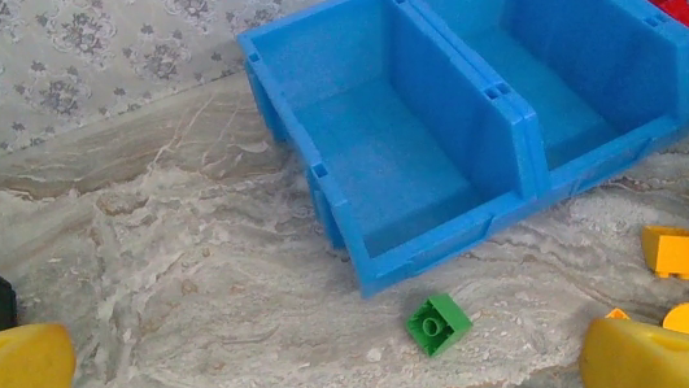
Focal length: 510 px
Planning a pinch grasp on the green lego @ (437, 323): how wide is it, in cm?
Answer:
~4.1 centimetres.
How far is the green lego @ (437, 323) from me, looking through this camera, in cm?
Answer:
~37.2 centimetres.
